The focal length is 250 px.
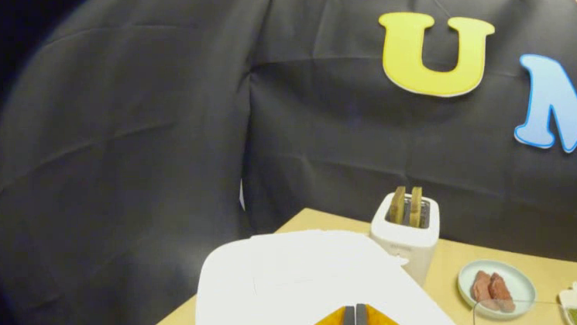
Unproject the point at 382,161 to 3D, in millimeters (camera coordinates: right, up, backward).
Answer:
(273, 7, -690)

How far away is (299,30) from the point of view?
773mm

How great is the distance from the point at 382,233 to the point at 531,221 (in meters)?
0.53

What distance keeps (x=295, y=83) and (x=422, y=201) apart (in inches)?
23.08

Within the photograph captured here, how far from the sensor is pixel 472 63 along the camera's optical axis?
478 millimetres

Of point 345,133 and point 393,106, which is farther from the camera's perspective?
point 345,133

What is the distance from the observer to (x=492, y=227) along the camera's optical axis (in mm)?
519

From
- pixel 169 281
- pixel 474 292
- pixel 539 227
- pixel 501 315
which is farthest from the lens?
pixel 169 281

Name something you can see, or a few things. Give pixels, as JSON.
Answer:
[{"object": "white rice cooker", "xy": [311, 289]}]

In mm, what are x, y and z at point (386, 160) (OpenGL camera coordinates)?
(282, 12, -681)

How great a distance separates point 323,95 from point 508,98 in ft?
1.80

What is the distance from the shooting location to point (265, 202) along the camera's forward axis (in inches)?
39.17

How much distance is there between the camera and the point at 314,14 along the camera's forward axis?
0.74 metres

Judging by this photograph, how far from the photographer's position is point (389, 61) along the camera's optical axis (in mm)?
621

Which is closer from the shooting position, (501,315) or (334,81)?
(501,315)

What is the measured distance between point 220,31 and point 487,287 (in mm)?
1179

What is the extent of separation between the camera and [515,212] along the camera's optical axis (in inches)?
18.29

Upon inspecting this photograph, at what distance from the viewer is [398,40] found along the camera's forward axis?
597 mm
